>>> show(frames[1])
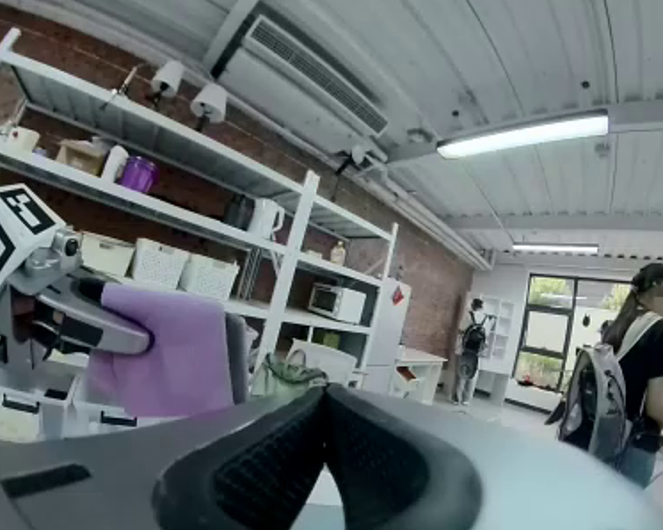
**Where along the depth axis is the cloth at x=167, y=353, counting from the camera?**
0.22 m.

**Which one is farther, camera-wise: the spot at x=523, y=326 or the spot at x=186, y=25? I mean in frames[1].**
The spot at x=523, y=326.

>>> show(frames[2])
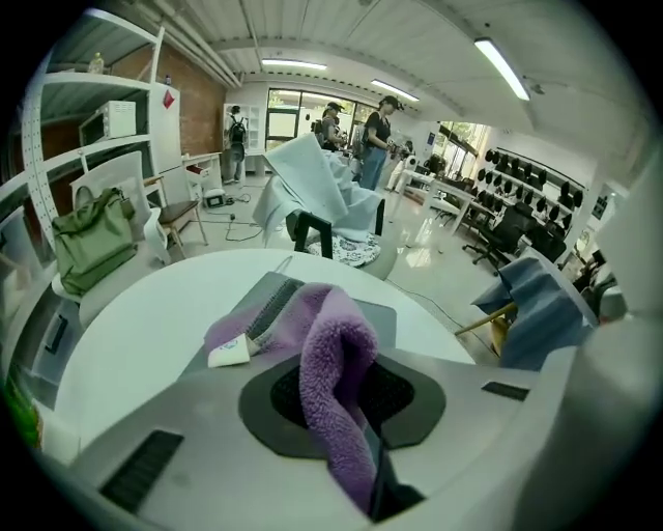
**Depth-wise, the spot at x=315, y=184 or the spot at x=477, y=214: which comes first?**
The spot at x=315, y=184.

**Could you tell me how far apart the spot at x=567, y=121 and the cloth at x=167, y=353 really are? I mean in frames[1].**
2.02 m.

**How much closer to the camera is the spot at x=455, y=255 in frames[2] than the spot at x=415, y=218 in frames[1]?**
1.65 m.

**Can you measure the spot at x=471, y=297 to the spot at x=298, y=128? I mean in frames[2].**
5.66 m.

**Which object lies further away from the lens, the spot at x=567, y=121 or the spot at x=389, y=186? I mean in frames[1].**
The spot at x=389, y=186.

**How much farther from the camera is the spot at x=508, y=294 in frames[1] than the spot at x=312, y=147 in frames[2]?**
4.16 m.

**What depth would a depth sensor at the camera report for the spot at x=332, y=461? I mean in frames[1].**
0.10 m.

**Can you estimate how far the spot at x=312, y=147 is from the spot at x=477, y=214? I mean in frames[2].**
3.29 m.

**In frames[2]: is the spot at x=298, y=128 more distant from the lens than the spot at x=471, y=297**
Yes.

